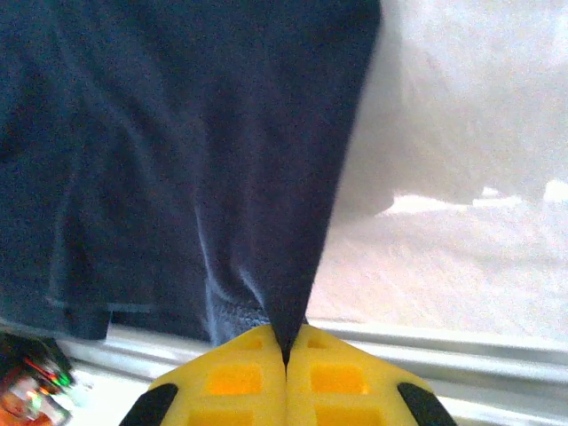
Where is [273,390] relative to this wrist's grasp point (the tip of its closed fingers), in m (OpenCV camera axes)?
(-0.003, -0.004, -0.032)

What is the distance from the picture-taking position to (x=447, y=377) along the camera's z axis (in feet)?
0.503

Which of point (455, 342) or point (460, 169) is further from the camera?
point (455, 342)

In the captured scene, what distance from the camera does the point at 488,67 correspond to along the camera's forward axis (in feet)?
0.323

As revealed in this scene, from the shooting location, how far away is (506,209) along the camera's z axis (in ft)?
0.370

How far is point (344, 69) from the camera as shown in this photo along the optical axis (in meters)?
0.114

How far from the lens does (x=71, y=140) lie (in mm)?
190

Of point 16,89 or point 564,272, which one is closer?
point 564,272

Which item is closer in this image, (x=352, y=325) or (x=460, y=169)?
(x=460, y=169)

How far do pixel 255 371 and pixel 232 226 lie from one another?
0.300 ft

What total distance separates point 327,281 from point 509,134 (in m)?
0.092

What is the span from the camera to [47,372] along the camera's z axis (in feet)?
1.302

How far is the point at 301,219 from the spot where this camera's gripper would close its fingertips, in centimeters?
5.7

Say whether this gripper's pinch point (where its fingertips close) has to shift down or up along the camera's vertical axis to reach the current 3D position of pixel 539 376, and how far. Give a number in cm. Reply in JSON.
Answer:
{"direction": "down", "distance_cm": 2.7}

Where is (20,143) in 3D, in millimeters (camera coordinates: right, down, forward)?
(-156, -43, 208)

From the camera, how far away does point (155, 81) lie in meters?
0.148

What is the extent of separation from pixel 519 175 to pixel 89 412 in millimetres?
488

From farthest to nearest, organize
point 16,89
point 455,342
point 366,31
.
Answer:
1. point 16,89
2. point 455,342
3. point 366,31

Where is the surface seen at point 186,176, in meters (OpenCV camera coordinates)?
(-0.043, -0.018, 0.161)

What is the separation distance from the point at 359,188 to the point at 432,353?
8.0 centimetres

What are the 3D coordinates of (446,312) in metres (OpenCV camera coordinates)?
(0.067, 0.040, 0.139)

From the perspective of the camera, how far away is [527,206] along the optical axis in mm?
110

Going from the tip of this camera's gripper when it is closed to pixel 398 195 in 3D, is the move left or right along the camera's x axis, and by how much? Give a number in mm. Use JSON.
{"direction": "right", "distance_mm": 42}

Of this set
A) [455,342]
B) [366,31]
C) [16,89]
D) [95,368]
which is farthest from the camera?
[95,368]

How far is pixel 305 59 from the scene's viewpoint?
118 mm

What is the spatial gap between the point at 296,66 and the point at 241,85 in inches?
0.94
